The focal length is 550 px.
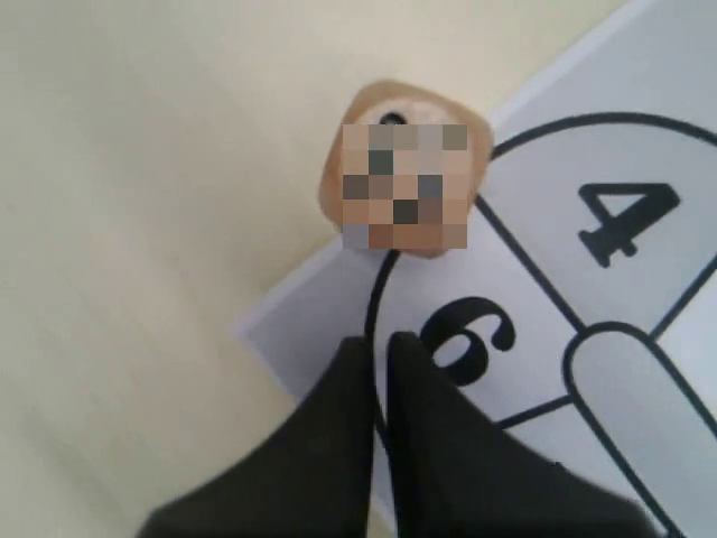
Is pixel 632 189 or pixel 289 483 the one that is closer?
pixel 289 483

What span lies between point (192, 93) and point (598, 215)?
10.1 centimetres

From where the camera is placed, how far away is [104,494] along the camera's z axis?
14.7cm

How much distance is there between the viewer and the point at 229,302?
0.139 metres

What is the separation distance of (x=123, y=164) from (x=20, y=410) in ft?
0.234

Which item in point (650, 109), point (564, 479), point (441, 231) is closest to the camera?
point (564, 479)

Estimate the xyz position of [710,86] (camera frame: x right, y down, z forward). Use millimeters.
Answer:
(80, -36, 126)

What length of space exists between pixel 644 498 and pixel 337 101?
0.123 m

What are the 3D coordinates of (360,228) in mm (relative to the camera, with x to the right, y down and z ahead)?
(1, -4, 107)

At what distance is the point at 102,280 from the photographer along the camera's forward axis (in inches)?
5.56

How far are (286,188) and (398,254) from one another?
0.032 metres

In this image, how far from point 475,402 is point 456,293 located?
28 mm

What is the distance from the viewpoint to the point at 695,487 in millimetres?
136

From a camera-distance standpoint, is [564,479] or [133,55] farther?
[133,55]

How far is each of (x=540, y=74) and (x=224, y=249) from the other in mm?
86

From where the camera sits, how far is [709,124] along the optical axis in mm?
127

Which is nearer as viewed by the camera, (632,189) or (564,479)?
(564,479)

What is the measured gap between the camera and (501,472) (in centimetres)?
6.4

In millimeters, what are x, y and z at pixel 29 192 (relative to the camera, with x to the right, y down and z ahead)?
(-82, -14, 140)

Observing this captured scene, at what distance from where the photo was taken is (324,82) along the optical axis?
0.433 ft

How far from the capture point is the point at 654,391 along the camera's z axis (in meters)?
0.134

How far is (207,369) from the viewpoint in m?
0.142

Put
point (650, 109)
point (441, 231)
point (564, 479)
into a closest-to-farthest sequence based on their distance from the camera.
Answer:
point (564, 479) → point (441, 231) → point (650, 109)
